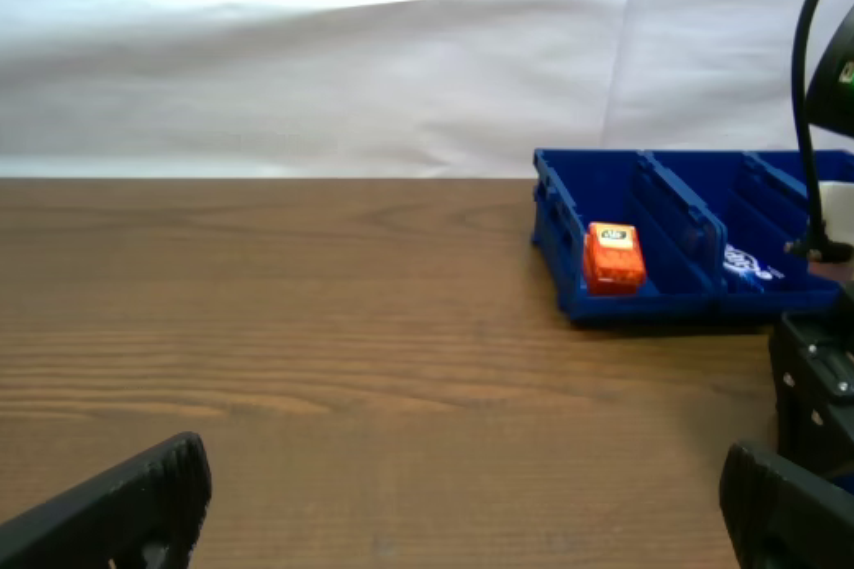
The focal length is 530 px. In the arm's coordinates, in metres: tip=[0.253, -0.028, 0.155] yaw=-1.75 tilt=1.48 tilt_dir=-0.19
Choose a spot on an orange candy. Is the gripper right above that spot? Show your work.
Orange candy: pixel (613, 258)
Spot straight below the gripper: below the picture
Error right in the picture ≈ 0.103 m
Error up in the picture ≈ 0.276 m
Picture right, in the arm's axes = (cos(yaw), sin(yaw)) = (cos(-1.75), sin(-1.75)) = (-0.178, -0.984)
Picture up, in the arm's axes = (-sin(yaw), cos(yaw)) = (0.984, -0.178)
Move = error right · picture right + error up · picture up = 0.103 · (-0.178, -0.984) + 0.276 · (0.984, -0.178) = (0.253, -0.150) m
Target = tip + move = (0.253, -0.028) + (0.253, -0.150) = (0.506, -0.178) m
Length of the move = √(0.253² + (-0.150)²) = 0.294 m
Lined up (within 0.02 m)? 0.294 ≥ 0.02, so no
